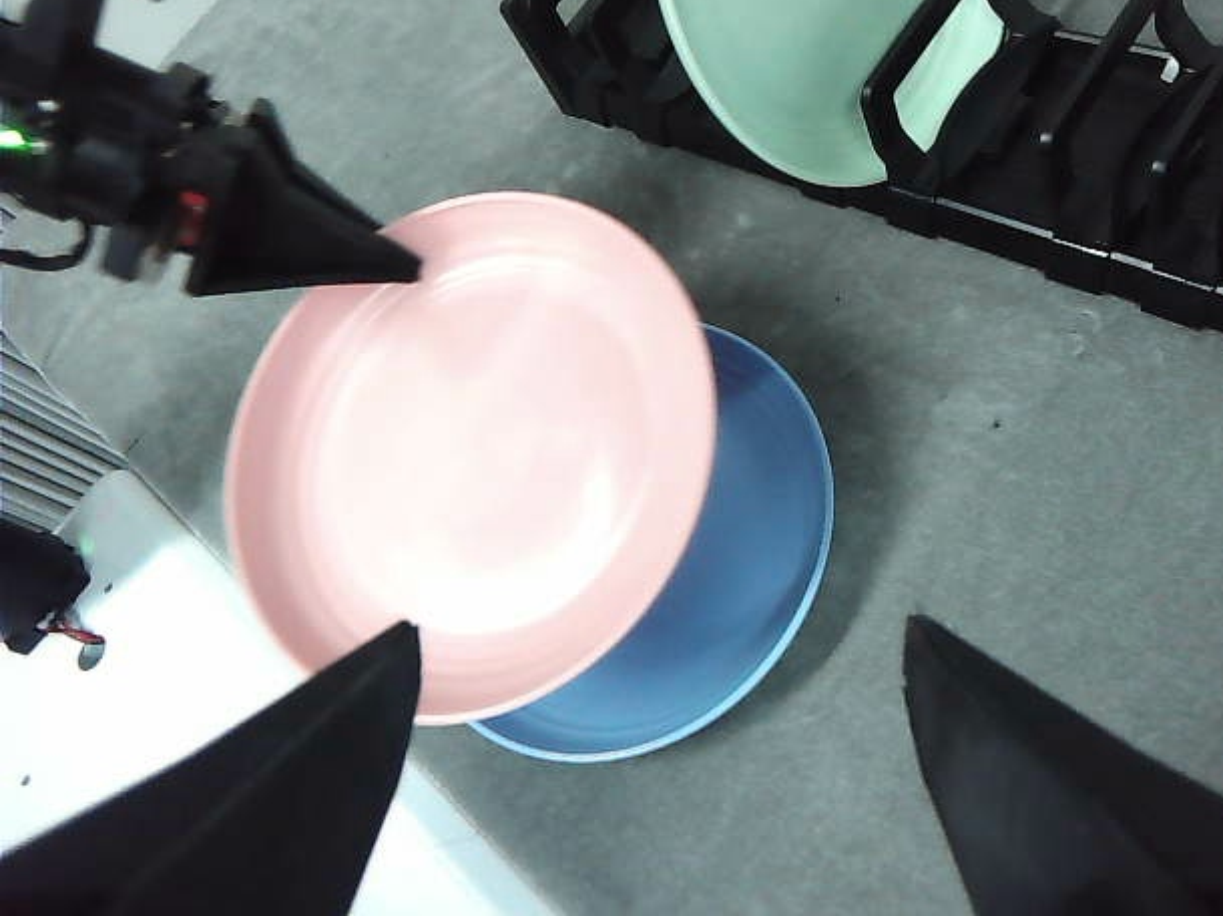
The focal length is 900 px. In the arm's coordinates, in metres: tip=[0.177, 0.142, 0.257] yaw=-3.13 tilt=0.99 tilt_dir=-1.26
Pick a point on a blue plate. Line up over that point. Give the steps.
Blue plate: pixel (752, 557)
Going straight down, the gripper lands at: (935, 863)
Error right in the image ≈ -0.053 m
Error up in the image ≈ 0.113 m
Image right, in the arm's axes = (cos(yaw), sin(yaw)) = (cos(-3.13), sin(-3.13)) = (-1.000, -0.012)
Image up, in the arm's axes = (-sin(yaw), cos(yaw)) = (0.012, -1.000)
Move = error right × image right + error up × image up = -0.053 × (-1.000, -0.012) + 0.113 × (0.012, -1.000) = (0.054, -0.112) m
Goal = tip + move = (0.177, 0.142) + (0.054, -0.112) = (0.231, 0.030) m
Length of the move = √(0.054² + (-0.112)²) = 0.124 m
Lined up to begin with (within 0.02 m)? 0.124 ≥ 0.02, so no
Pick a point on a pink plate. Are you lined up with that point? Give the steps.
Pink plate: pixel (482, 444)
Going straight down, the gripper lands at: (935, 863)
Error right in the image ≈ -0.139 m
Error up in the image ≈ 0.145 m
Image right, in the arm's axes = (cos(yaw), sin(yaw)) = (cos(-3.13), sin(-3.13)) = (-1.000, -0.012)
Image up, in the arm's axes = (-sin(yaw), cos(yaw)) = (0.012, -1.000)
Move = error right × image right + error up × image up = -0.139 × (-1.000, -0.012) + 0.145 × (0.012, -1.000) = (0.141, -0.143) m
Goal = tip + move = (0.177, 0.142) + (0.141, -0.143) = (0.318, -0.001) m
Length of the move = √(0.141² + (-0.143)²) = 0.201 m
Lined up (within 0.02 m)? 0.201 ≥ 0.02, so no
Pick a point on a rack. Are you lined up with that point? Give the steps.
Rack: pixel (1127, 215)
Going straight down, the gripper lands at: (935, 863)
Error right in the image ≈ 0.113 m
Error up in the image ≈ 0.225 m
Image right, in the arm's axes = (cos(yaw), sin(yaw)) = (cos(-3.13), sin(-3.13)) = (-1.000, -0.012)
Image up, in the arm's axes = (-sin(yaw), cos(yaw)) = (0.012, -1.000)
Move = error right × image right + error up × image up = 0.113 × (-1.000, -0.012) + 0.225 × (0.012, -1.000) = (-0.110, -0.226) m
Goal = tip + move = (0.177, 0.142) + (-0.110, -0.226) = (0.067, -0.084) m
Length of the move = √((-0.110)² + (-0.226)²) = 0.251 m
Lined up (within 0.02 m)? 0.251 ≥ 0.02, so no
